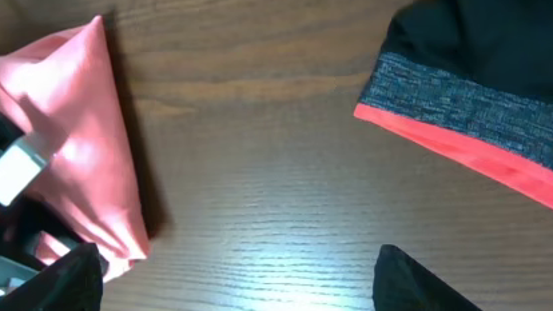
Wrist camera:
Operator: Where along the depth axis is the point at [461, 220], counting from the camera in inches? Format: JSON
Robot: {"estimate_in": 11.5}
Operator: Which is more close to camera, the point at [481, 132] or the point at [191, 291]? Format: JSON
Robot: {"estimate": "point at [481, 132]"}
Operator: The point at [405, 44] closer than 20 inches to the lens? Format: JSON
Robot: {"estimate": true}
Operator: What's the camera depth reading for the point at [337, 227] in inches? Format: JSON
Robot: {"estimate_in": 12.3}
Operator: How much distance separates the camera from the point at [110, 99] in inches? Format: JSON
Robot: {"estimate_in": 13.0}
Operator: Guess how far the point at [283, 131] is from the lens. Answer in inches. Format: JSON
Robot: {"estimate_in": 12.5}
